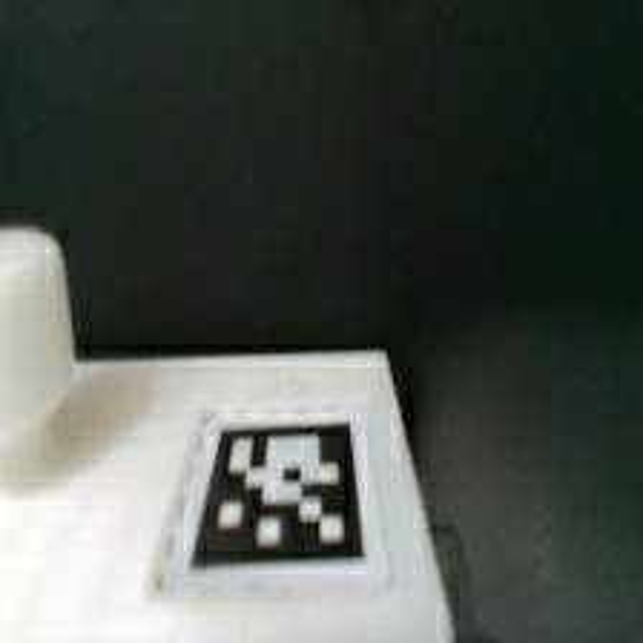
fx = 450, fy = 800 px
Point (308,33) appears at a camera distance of 94 millimetres.
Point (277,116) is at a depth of 97 millimetres.
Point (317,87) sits 96 millimetres from the camera.
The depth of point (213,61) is 95 millimetres.
